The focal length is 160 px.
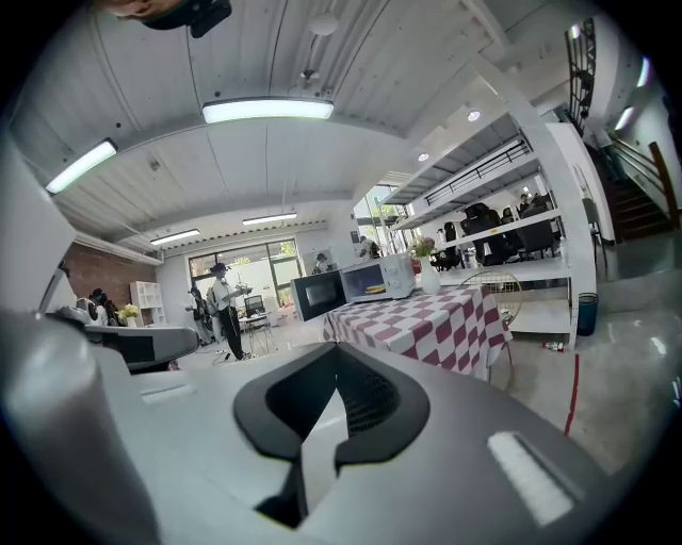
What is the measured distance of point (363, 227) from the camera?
215.83 inches

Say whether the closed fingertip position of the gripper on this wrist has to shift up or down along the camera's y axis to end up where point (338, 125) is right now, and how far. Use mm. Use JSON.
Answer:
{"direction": "up", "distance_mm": 1745}

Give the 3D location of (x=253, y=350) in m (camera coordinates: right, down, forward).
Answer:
(-1.489, 1.449, 2.393)

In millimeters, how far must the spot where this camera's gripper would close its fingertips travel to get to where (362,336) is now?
515

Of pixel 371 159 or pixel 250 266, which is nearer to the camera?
pixel 371 159

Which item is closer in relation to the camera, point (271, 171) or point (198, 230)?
point (271, 171)

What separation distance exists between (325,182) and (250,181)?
146.9 centimetres

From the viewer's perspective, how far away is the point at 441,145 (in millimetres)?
2461

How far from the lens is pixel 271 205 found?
3.055 meters

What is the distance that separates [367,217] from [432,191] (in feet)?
11.965

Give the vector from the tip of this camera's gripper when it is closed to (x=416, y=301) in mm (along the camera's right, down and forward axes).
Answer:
(372, 116, 613)

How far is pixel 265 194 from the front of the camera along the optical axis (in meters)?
2.919

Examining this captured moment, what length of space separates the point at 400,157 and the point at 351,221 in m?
3.083

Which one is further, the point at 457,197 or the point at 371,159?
the point at 371,159

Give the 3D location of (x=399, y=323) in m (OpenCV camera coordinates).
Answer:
(0.207, 0.198, 0.529)

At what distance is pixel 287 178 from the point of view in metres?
2.659

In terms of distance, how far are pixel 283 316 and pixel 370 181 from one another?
3763mm

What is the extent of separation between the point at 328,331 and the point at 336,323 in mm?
239

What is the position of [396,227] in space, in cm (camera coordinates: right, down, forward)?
(78.9, -54.5, 212.7)

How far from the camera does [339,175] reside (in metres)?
2.988

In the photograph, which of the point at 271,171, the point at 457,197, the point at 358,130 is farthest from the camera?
the point at 271,171

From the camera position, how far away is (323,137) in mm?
1922

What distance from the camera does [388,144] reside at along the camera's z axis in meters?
2.283

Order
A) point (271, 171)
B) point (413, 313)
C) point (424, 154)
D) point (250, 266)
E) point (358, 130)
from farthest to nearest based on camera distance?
point (250, 266)
point (424, 154)
point (271, 171)
point (358, 130)
point (413, 313)

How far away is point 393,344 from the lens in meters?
0.408

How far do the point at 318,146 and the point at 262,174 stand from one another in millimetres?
1026

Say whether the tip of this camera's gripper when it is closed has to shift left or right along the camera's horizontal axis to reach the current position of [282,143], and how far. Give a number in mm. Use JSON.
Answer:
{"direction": "left", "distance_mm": 772}
